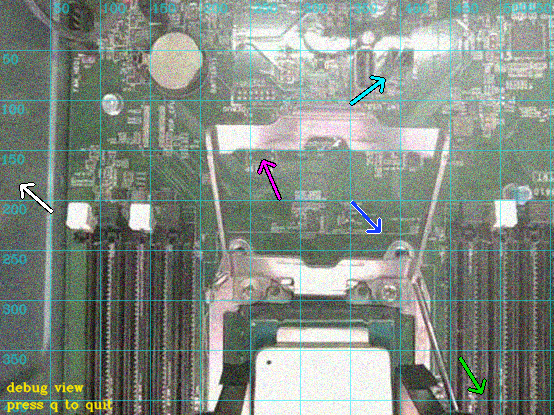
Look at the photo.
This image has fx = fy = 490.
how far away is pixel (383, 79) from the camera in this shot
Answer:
16.9 centimeters
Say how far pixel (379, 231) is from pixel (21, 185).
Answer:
11.8 centimeters
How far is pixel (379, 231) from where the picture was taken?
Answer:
16.9 centimeters
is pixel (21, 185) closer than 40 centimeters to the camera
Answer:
yes
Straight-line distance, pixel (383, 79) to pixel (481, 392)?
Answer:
11.2 centimeters
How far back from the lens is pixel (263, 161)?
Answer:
17.2 centimeters
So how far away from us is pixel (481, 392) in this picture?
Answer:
16.4 centimeters
